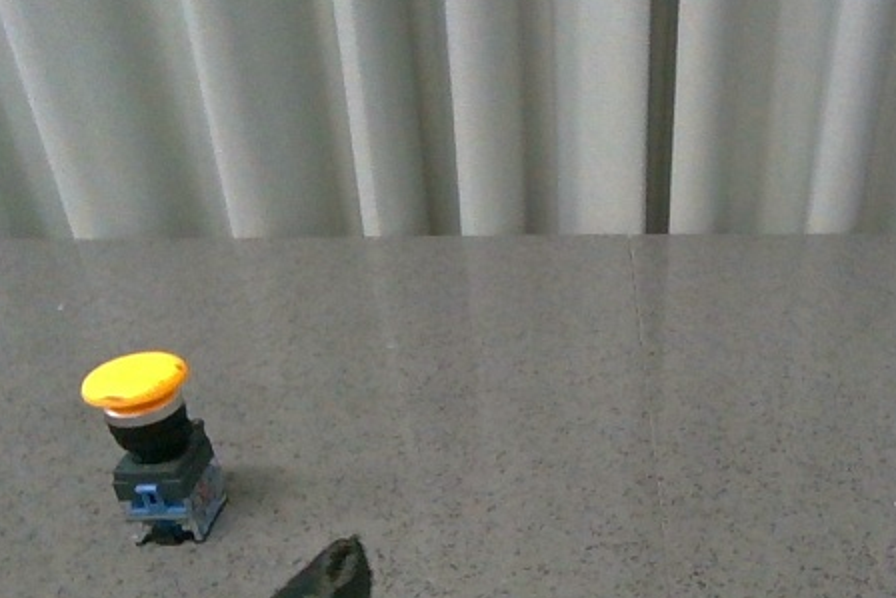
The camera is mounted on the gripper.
Width-wise, the yellow button comes in at 3.8 centimetres.
